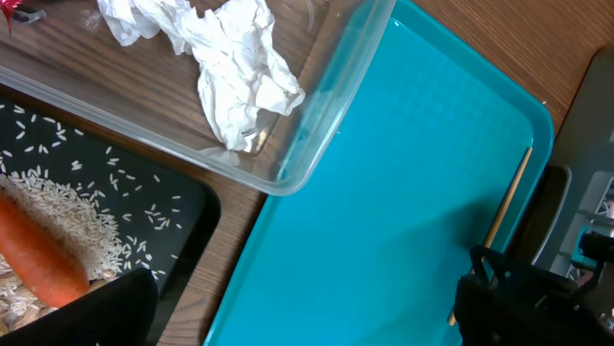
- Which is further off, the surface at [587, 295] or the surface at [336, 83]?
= surface at [587, 295]
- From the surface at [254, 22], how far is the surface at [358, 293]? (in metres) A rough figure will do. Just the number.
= 0.28
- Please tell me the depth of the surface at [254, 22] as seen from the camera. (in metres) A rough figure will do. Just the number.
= 0.25
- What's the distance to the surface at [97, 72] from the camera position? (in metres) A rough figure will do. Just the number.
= 0.24
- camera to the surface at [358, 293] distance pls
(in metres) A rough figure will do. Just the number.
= 0.34
